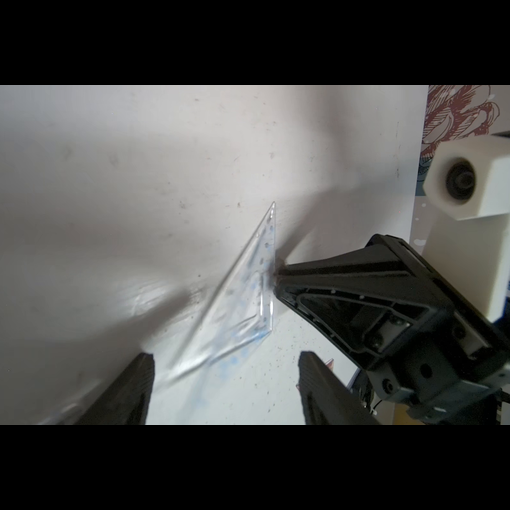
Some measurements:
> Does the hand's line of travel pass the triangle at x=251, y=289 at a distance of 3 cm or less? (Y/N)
Y.
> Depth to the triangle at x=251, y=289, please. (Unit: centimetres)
14 cm.
